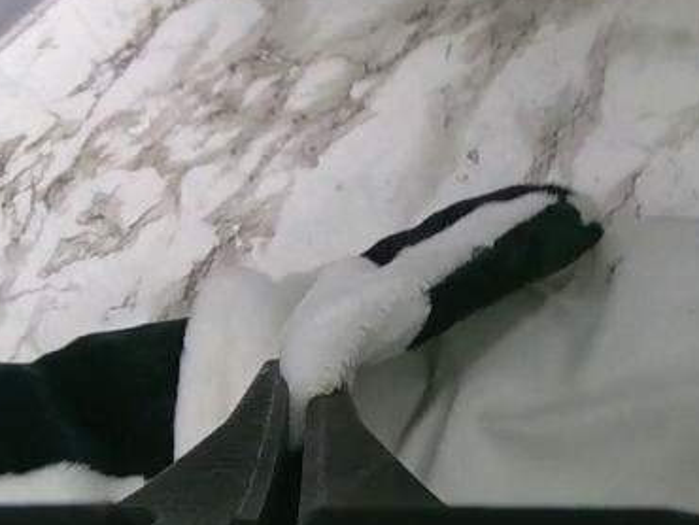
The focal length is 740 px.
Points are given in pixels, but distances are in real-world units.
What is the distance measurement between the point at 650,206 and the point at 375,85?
6.40 inches

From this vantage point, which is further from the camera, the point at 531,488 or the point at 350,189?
the point at 350,189

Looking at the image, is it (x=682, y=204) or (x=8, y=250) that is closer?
(x=682, y=204)

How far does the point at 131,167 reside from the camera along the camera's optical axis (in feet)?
1.505

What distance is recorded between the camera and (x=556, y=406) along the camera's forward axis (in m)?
0.269

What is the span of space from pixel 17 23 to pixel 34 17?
15 mm

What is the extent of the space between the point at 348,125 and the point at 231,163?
7.3 cm

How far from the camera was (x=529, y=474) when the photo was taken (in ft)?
0.875

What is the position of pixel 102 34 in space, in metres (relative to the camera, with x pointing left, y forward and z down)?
(0.164, 0.491, -0.151)

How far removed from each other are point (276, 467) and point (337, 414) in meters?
0.021

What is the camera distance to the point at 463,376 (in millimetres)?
278

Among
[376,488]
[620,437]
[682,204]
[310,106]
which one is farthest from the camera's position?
[310,106]

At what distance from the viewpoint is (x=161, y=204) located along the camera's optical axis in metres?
0.445

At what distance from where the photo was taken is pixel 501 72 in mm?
402

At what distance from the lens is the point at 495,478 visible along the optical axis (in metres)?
0.268

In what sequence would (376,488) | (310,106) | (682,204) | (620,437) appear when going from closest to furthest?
1. (376,488)
2. (620,437)
3. (682,204)
4. (310,106)

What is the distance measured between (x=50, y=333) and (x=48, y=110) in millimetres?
152

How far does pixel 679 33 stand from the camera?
37.9cm

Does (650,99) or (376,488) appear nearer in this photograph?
(376,488)

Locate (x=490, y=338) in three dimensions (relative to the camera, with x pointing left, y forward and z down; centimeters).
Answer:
(-5.3, 27.9, 2.9)

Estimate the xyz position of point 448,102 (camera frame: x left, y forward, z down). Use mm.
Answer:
(-54, 407, -87)

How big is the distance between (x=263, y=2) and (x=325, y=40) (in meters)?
0.053

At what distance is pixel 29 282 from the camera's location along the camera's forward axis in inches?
18.13
